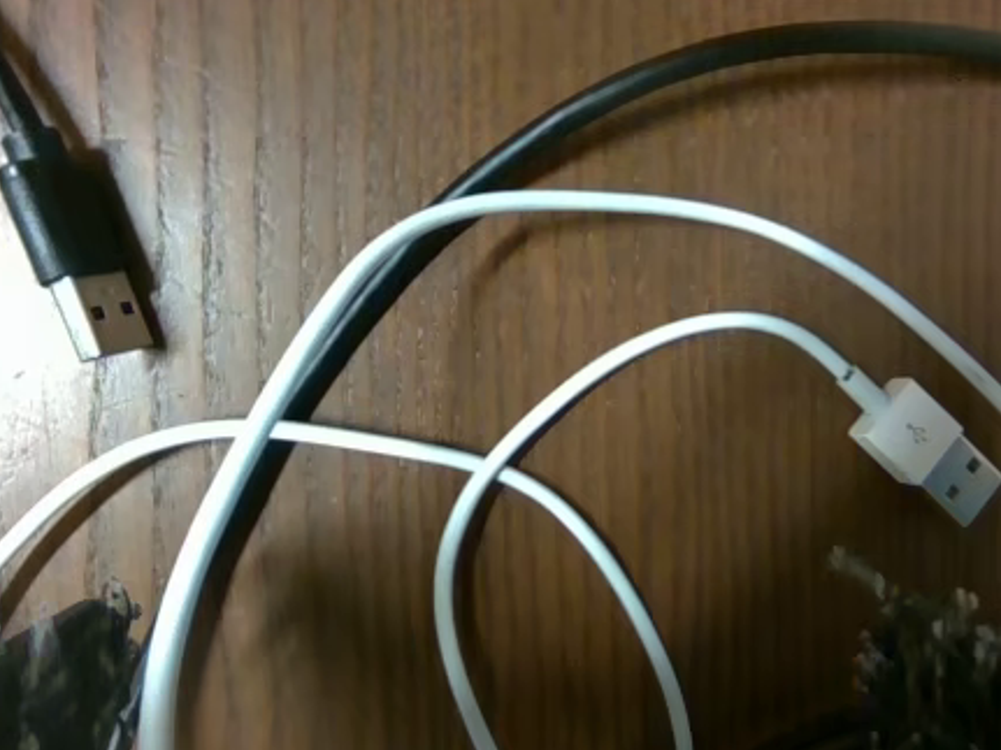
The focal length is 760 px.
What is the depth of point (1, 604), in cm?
12.6
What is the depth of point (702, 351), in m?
0.129
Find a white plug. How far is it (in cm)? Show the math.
Pixel: (911, 437)
Edge pixels: (903, 481), (956, 423)
Size in the image = sqrt((956 - 903)**2 + (481 - 423)**2) = 79 px
Real size ~ 1.4 cm
Depth = focal length * real size / size in the image = 760 * 1.4 / 79 = 13.5 cm
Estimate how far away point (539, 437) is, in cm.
12.8
